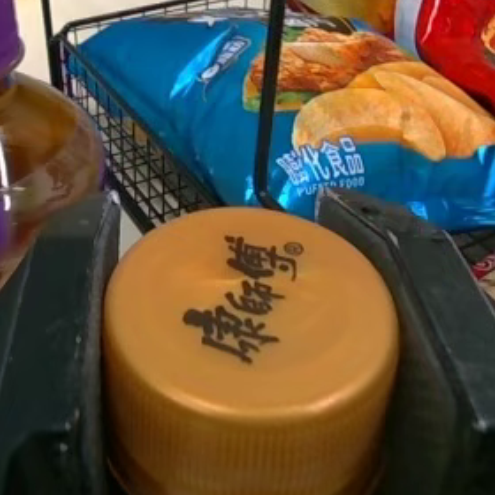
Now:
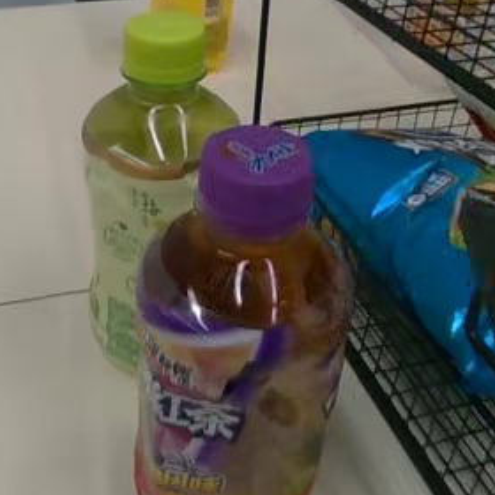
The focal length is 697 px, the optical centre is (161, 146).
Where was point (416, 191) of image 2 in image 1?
[211, 64]
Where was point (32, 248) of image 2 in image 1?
out of view
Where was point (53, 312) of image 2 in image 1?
out of view
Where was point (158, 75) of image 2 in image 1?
out of view
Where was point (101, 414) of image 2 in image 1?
out of view
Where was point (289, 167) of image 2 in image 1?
out of view
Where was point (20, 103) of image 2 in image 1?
out of view
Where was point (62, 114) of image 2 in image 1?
out of view
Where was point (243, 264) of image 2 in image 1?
out of view
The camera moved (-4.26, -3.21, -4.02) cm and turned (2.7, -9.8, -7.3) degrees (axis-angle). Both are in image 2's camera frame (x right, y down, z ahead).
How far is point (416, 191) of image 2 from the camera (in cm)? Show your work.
Same point in image 1: (211, 64)
Lens distortion: small
Without the rotation = (211, 64) rotated by (-2.7, 9.8, 7.3) degrees = (341, 110)
Shift in y = 110 - 191 = -81 px
Pixels from centre = 110 - 146 = -36 px
Depth = (focal length * move down - pixels from centre * move ahead) / shift = (697 * (-3.21) - (-36) * (-4.02)) / (-81) = (-2237.37 - 144.72) / (-81) = -2382.09 / (-81) = 29.4 cm
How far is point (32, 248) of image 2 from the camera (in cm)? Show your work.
Same point in image 1: out of view, so can't triangulate
Depth: about 38.2 cm
